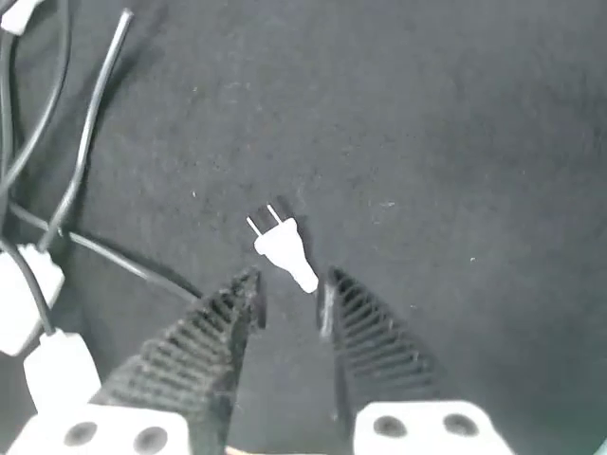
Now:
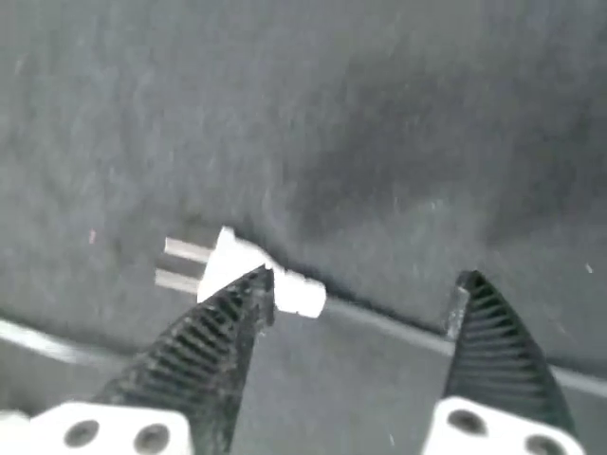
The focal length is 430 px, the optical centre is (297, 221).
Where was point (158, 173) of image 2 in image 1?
[241, 155]
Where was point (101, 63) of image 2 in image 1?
[230, 93]
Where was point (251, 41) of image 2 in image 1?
[306, 93]
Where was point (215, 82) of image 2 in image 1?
[284, 110]
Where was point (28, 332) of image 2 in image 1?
[122, 254]
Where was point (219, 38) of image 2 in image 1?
[291, 89]
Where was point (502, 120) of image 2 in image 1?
[423, 150]
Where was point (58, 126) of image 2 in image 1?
[195, 121]
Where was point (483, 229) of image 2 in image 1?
[413, 213]
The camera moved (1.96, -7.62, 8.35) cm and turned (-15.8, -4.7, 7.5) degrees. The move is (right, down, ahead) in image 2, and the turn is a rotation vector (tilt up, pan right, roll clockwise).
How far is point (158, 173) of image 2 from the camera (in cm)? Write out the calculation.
In image 1: (241, 155)
Lens distortion: small
With the camera's turn undone = (241, 155) rotated by (15.8, 4.7, -7.5) degrees = (257, 33)
Disparity in y = 33 - 173 = -140 px
Pixels from centre = 33 - 221 = -188 px
Depth = (focal length · move down - pixels from centre · move ahead) / disparity = (430 · (-7.62) - (-188) · 8.35) / (-140) = (-3276.6 - (-1569.8)) / (-140) = -1706.8 / (-140) = 12.2 cm
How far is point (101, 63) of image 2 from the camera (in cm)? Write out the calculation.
In image 1: (230, 93)
Lens distortion: small
With the camera's turn undone = (230, 93) rotated by (15.8, 4.7, -7.5) degrees = (233, -39)
Disparity in x = 233 - 101 = 132 px
Pixels from centre = 233 - 297 = -64 px
Depth = (focal length · move right - pixels from centre · move ahead) / disparity = (430 · 1.96 - (-64) · 8.35) / 132 = (842.8 - (-534.4)) / 132 = 1377.2 / 132 = 10.4 cm
